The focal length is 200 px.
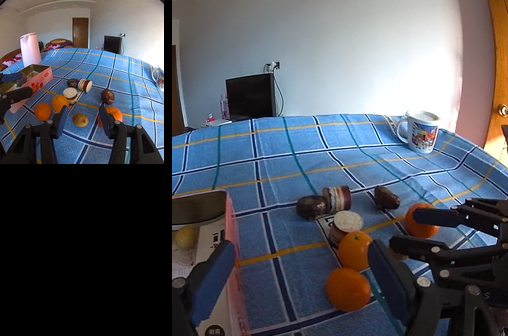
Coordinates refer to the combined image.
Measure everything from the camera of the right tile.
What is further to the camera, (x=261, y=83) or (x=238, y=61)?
(x=238, y=61)

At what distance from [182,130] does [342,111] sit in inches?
150.89

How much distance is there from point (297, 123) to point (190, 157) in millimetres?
258

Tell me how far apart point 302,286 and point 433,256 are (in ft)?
0.371

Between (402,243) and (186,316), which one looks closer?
(186,316)

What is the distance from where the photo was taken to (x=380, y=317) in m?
0.127

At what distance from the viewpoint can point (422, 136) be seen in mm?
472

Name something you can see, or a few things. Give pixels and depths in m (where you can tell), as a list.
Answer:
- small yellow fruit [186, 238]: 0.149 m
- pink tin box [235, 227]

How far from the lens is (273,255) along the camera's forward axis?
175mm

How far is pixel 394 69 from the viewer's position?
111.4 centimetres

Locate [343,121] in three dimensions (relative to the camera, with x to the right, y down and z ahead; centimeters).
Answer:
(1.1, -11.9, 50.1)

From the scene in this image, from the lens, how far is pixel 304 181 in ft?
1.020

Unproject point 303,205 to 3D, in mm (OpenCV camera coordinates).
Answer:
(-43, 44, 225)

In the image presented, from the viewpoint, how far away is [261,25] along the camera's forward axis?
1.447m

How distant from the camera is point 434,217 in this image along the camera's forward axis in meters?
0.186

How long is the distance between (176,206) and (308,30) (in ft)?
5.228

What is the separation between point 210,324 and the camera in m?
0.093

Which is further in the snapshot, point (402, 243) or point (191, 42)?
point (191, 42)
